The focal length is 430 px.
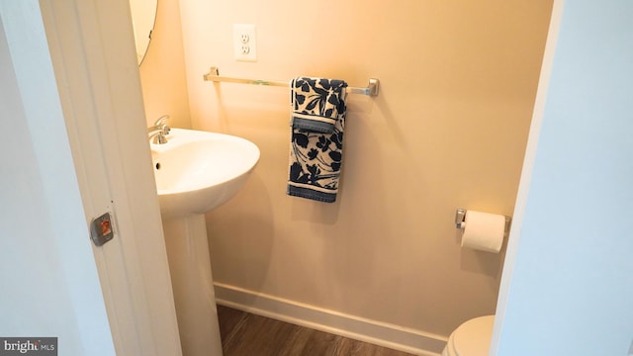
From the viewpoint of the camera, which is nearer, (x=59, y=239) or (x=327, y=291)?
(x=59, y=239)

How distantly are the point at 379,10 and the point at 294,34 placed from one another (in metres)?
0.32

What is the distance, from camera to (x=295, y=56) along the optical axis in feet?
5.32

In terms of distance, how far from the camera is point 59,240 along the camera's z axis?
2.70 ft

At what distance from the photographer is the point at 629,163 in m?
0.54

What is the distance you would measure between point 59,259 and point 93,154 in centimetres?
26

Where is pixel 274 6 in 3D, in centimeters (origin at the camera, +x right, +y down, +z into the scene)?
(-15, -63, 158)

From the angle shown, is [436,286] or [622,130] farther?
[436,286]

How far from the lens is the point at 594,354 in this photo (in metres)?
0.63

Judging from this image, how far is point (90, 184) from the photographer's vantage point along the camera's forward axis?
0.77 metres

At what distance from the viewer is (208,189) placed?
123cm

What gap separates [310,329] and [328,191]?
77 cm

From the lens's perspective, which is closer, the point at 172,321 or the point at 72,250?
the point at 72,250

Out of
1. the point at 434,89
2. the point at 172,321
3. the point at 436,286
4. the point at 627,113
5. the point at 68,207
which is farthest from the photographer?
the point at 436,286

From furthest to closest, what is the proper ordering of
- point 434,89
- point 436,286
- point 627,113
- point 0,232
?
point 436,286, point 434,89, point 0,232, point 627,113

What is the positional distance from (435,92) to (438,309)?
0.91 metres

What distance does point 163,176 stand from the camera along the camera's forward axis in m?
1.54

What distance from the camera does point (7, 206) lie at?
88cm

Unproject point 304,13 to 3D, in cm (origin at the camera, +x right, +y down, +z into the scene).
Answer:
(-4, -59, 155)

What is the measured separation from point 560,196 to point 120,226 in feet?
2.52

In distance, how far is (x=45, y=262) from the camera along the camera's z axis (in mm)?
896

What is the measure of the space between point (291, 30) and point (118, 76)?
91 cm

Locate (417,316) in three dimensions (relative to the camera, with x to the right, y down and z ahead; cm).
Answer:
(44, 60, 186)
